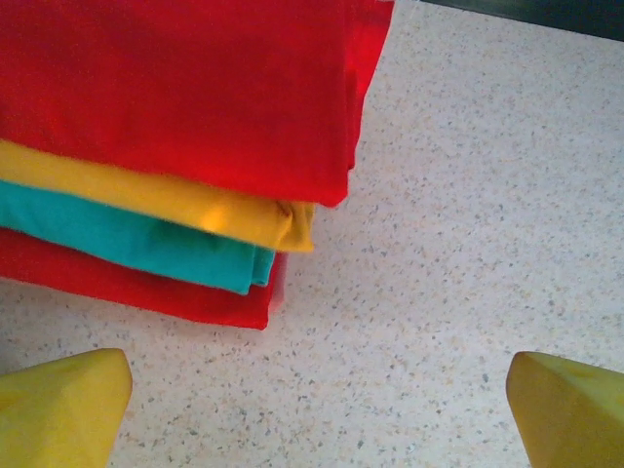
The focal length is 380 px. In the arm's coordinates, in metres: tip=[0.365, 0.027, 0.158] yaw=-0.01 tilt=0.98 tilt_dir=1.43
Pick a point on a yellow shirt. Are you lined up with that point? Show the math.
Yellow shirt: at (276, 224)
Where the gripper would land if lowered vertically: (270, 410)
Error right in the image: about -0.009 m
Error up in the image: about 0.069 m
Image right, in the arm's axes = (cos(yaw), sin(yaw)) = (cos(-0.01), sin(-0.01)) = (1.000, -0.010)
Image up, in the arm's axes = (-sin(yaw), cos(yaw)) = (0.010, 1.000)
Move = error right * image right + error up * image up = -0.009 * (1.000, -0.010) + 0.069 * (0.010, 1.000) = (-0.008, 0.069) m
New position = tip + move = (0.365, 0.027) + (-0.008, 0.069) = (0.357, 0.096) m
Length of the move = sqrt((-0.008)^2 + 0.069^2) = 0.069 m
Lined up (within 0.02 m)? 0.069 >= 0.02, so no
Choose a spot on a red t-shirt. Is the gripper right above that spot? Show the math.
Red t-shirt: at (237, 95)
Where the gripper would land if lowered vertically: (270, 410)
Error right in the image: about -0.030 m
Error up in the image: about 0.107 m
Image right, in the arm's axes = (cos(yaw), sin(yaw)) = (cos(-0.01), sin(-0.01)) = (1.000, -0.010)
Image up, in the arm's axes = (-sin(yaw), cos(yaw)) = (0.010, 1.000)
Move = error right * image right + error up * image up = -0.030 * (1.000, -0.010) + 0.107 * (0.010, 1.000) = (-0.029, 0.107) m
New position = tip + move = (0.365, 0.027) + (-0.029, 0.107) = (0.336, 0.134) m
Length of the move = sqrt((-0.029)^2 + 0.107^2) = 0.111 m
Lined up (within 0.02 m)? 0.111 >= 0.02, so no
